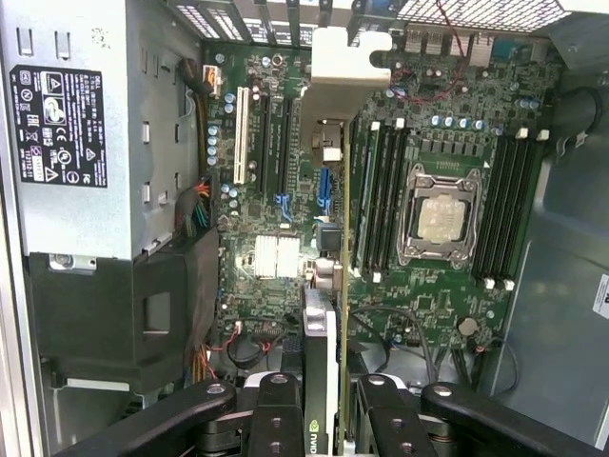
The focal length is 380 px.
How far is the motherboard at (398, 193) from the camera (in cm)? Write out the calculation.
Actual span ≈ 31.1 cm
Edge pixels: (212, 196), (532, 192)
Span in the image = sqrt((532 - 212)^2 + (196 - 192)^2) = 320 px
Distance = focal length * actual span / span in the image = 380 * 31.1 / 320 = 36.9 cm
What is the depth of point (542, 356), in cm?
33.5
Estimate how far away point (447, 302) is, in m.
0.394
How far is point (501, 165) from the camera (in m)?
0.358
